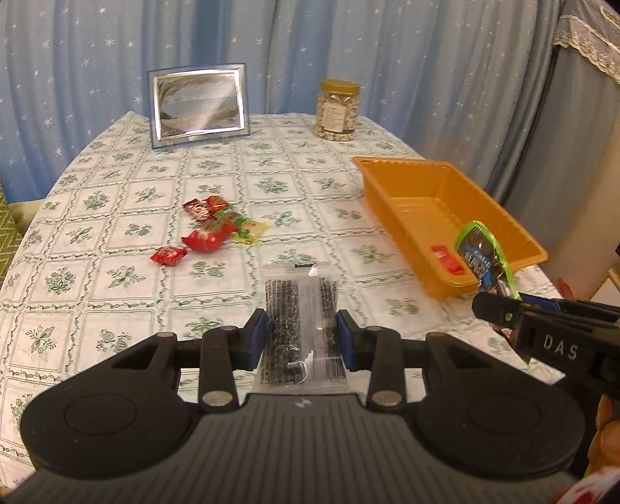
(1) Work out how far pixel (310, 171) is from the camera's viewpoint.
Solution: 51.0 cm or so.
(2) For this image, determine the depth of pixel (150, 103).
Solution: About 48.1 cm from the camera.
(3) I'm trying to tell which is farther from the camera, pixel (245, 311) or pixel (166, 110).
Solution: That would be pixel (166, 110).
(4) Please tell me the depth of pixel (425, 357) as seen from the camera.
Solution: About 8.7 cm.
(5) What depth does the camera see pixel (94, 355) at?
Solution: That's 20.9 cm.
